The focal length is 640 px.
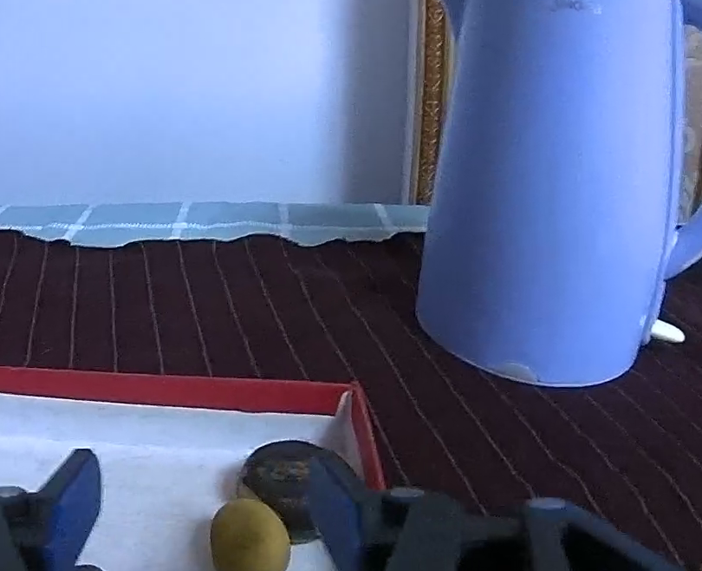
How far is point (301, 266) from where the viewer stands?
18.06 inches

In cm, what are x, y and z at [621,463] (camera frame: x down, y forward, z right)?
(8.2, 28.5, 13.4)

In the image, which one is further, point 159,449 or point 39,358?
point 39,358

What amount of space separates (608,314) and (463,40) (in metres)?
0.171

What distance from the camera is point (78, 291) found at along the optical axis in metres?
0.402

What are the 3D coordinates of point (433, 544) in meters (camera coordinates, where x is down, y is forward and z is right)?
(0.034, 0.082, 0.012)

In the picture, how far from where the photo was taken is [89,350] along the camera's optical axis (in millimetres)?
338

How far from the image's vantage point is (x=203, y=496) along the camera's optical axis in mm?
242

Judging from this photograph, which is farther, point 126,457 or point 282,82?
point 282,82

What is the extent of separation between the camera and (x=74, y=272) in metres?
0.426

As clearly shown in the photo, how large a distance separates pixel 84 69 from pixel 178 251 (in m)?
0.431

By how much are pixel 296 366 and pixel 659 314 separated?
0.875ft

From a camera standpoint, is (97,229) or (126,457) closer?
(126,457)

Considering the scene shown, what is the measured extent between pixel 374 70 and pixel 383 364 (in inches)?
19.92

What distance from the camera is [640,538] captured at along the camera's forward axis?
0.788 feet

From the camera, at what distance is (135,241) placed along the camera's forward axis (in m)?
0.484

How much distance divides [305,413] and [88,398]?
0.093 metres

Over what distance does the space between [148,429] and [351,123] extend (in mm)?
595

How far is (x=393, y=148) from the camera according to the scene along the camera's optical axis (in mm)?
801

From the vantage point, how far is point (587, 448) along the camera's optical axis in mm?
296

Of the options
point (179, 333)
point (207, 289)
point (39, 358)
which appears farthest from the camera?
point (207, 289)

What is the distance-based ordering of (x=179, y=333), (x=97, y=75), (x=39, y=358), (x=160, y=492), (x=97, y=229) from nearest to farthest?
1. (x=160, y=492)
2. (x=39, y=358)
3. (x=179, y=333)
4. (x=97, y=229)
5. (x=97, y=75)

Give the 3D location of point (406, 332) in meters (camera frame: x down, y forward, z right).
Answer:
(0.028, 0.392, 0.034)
